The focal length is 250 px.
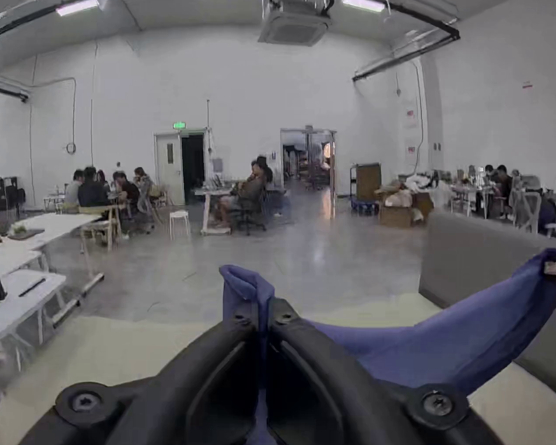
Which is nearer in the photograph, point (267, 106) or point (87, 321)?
point (87, 321)

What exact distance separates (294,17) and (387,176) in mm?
6186

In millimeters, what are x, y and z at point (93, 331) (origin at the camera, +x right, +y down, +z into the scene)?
(-874, 564, 932)

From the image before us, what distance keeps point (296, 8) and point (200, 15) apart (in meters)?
4.057

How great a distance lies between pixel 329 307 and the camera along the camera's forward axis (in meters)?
2.155

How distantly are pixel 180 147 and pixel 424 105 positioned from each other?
726.2cm

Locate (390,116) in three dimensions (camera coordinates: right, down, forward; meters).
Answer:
(3.784, -3.368, 7.255)

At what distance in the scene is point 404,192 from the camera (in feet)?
14.274

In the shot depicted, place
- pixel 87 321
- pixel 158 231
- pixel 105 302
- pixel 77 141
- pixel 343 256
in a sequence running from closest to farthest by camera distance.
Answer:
pixel 87 321 < pixel 105 302 < pixel 343 256 < pixel 158 231 < pixel 77 141

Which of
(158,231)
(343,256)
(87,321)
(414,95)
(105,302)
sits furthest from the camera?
(414,95)

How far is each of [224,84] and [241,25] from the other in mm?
1973

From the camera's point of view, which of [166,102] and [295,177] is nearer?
[166,102]

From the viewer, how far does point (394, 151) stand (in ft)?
24.770

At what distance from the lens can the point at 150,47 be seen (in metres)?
5.207

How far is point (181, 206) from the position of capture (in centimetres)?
643.4

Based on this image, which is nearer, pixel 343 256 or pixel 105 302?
pixel 105 302

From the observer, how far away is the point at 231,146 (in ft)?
21.198

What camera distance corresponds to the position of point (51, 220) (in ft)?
6.200

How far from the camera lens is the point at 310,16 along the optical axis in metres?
2.669

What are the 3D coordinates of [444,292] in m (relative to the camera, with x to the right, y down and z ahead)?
(0.866, 0.386, 1.101)

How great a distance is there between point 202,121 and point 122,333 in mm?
6221

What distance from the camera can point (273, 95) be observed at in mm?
6362

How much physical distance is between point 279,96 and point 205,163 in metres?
2.842
